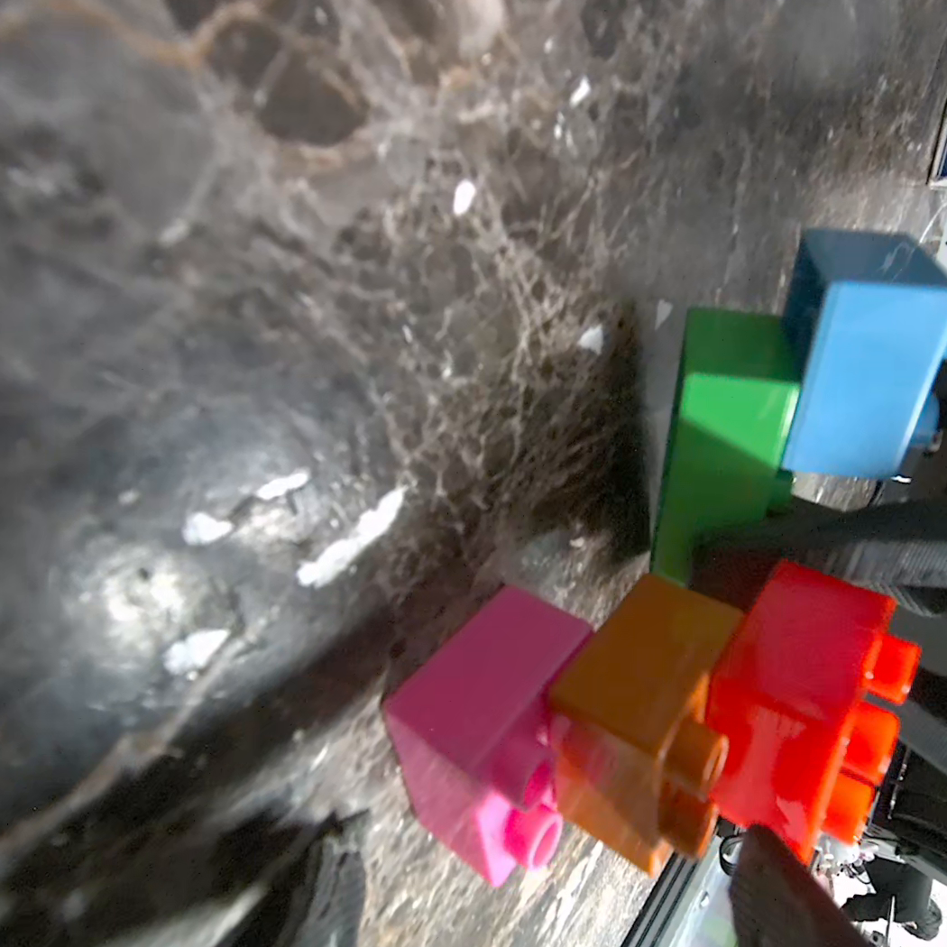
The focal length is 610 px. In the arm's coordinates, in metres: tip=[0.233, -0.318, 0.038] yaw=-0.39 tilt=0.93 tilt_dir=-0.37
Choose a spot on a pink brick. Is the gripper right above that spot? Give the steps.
Pink brick: at (482, 725)
Going straight down, the gripper lands at: (527, 847)
Offset right in the image ≈ -0.001 m
Offset up in the image ≈ 0.020 m
Image right, in the arm's axes = (cos(yaw), sin(yaw)) = (cos(-0.39), sin(-0.39)) = (0.925, -0.380)
Image up, in the arm's axes = (-sin(yaw), cos(yaw)) = (0.380, 0.925)
Move = offset right · image right + offset up · image up = -0.001 · (0.925, -0.380) + 0.020 · (0.380, 0.925) = (0.007, 0.019) m
Goal = tip + move = (0.233, -0.318) + (0.007, 0.019) = (0.240, -0.299) m
Distance to move = √(0.007² + 0.019²) = 0.02025 m
Lined up (within 0.02 m)? 0.02025 ≥ 0.02, so no
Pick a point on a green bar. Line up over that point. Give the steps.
Green bar: at (723, 435)
Going straight down, the gripper lands at: (527, 847)
Offset right in the image ≈ 0.053 m
Offset up in the image ≈ 0.051 m
Image right, in the arm's axes = (cos(yaw), sin(yaw)) = (cos(-0.39), sin(-0.39)) = (0.925, -0.380)
Image up, in the arm's axes = (-sin(yaw), cos(yaw)) = (0.380, 0.925)
Move = offset right · image right + offset up · image up = 0.053 · (0.925, -0.380) + 0.051 · (0.380, 0.925) = (0.068, 0.027) m
Goal = tip + move = (0.233, -0.318) + (0.068, 0.027) = (0.301, -0.291) m
Distance to move = √(0.068² + 0.027²) = 0.073 m
Lined up already (within 0.02 m)? 0.073 ≥ 0.02, so no
